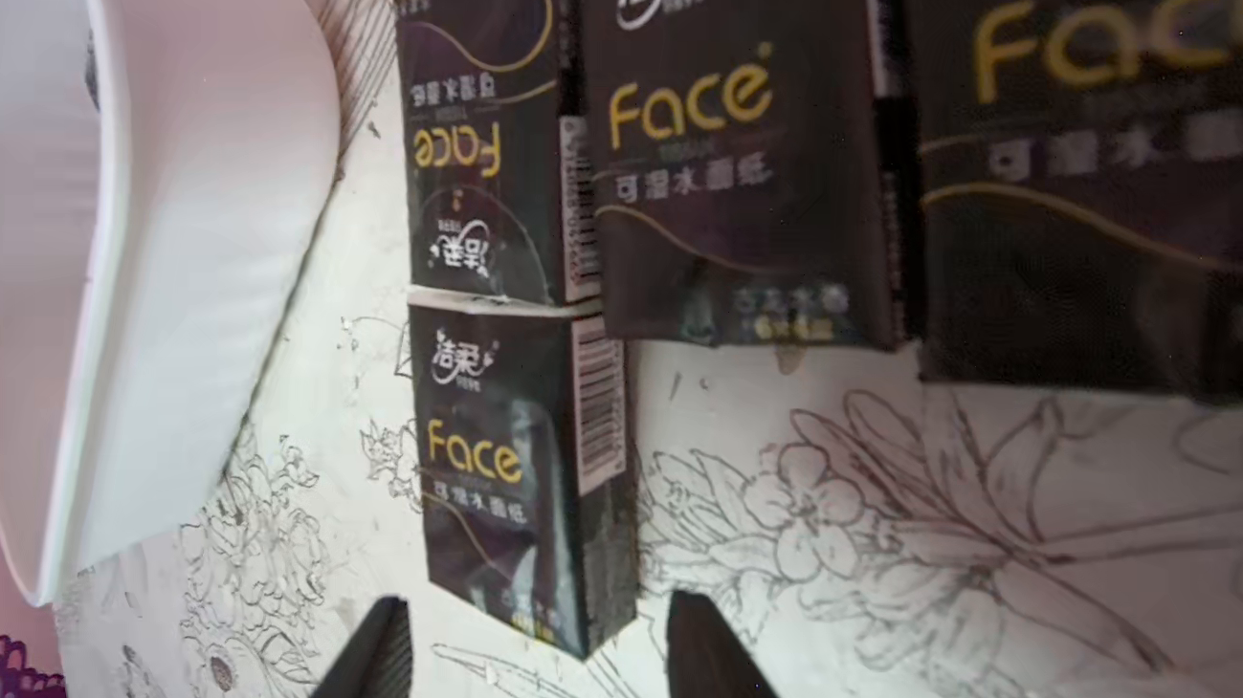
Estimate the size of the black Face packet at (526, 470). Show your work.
True size ≈ 6.2 cm
Opposite edges: (515, 306), (538, 639)
Size in pixels = √((538 - 515)² + (639 - 306)²) = 334 px
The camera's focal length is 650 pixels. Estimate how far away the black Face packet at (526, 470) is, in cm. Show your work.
Depth = focal length × true size / size in pixels = 650 × 6.2 / 334 = 12.1 cm
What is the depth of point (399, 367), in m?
0.186
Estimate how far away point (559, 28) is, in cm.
11.0
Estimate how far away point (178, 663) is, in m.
0.333
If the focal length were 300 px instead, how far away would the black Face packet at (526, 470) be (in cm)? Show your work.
Depth = focal length × true size / size in pixels = 300 × 6.2 / 334 = 5.6 cm
